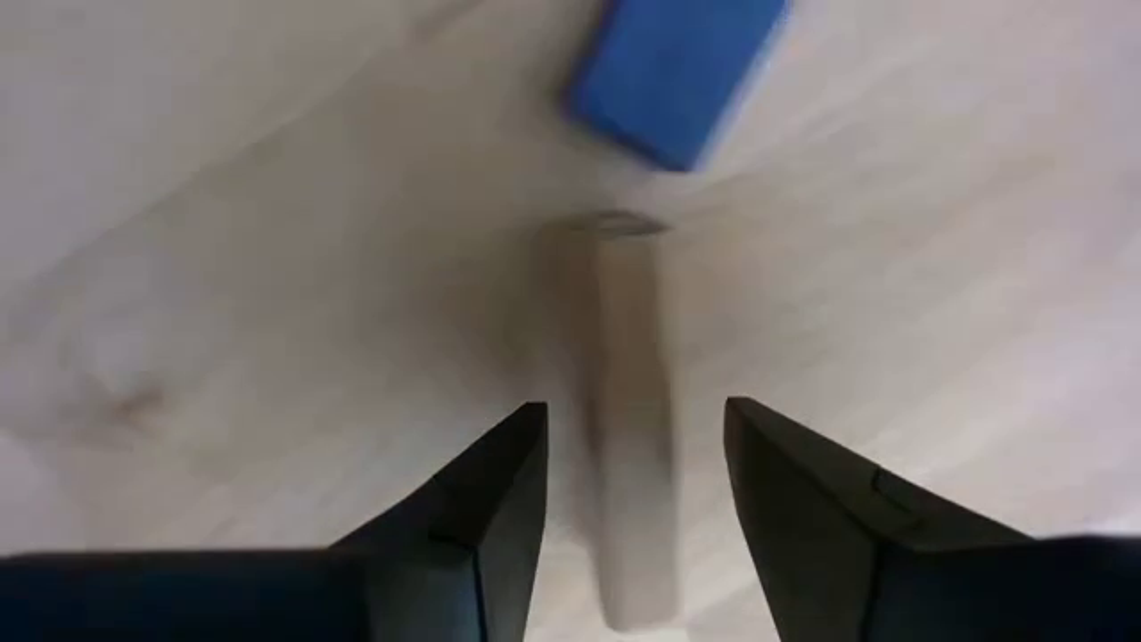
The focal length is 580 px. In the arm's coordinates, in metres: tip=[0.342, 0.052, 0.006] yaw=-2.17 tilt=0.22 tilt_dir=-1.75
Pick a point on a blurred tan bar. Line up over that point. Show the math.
Blurred tan bar: pixel (628, 393)
Spot straight below the gripper: (609, 395)
Error right in the picture ≈ 0.004 m
Error up in the picture ≈ 0.001 m
Picture right, in the arm's axes = (cos(yaw), sin(yaw)) = (cos(-2.17), sin(-2.17)) = (-0.564, -0.826)
Picture up, in the arm's axes = (-sin(yaw), cos(yaw)) = (0.826, -0.564)
Move = error right × picture right + error up × picture up = 0.004 × (-0.564, -0.826) + 0.001 × (0.826, -0.564) = (-0.001, -0.004) m
Goal = tip + move = (0.342, 0.052) + (-0.001, -0.004) = (0.341, 0.048) m
Distance to move = √((-0.001)² + (-0.004)²) = 0.004 m
Lined up to begin with (within 0.02 m)? 0.004 < 0.02, so yes
